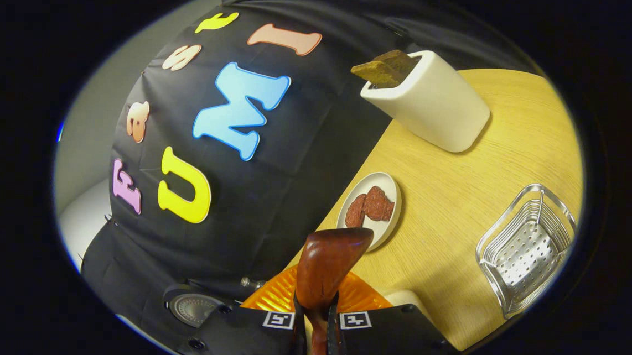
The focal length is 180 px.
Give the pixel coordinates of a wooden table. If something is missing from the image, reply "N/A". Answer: (x=460, y=207)
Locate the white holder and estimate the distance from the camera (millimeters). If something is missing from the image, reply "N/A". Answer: (x=432, y=105), 173 millimeters
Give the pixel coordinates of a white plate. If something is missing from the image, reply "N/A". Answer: (x=388, y=186)
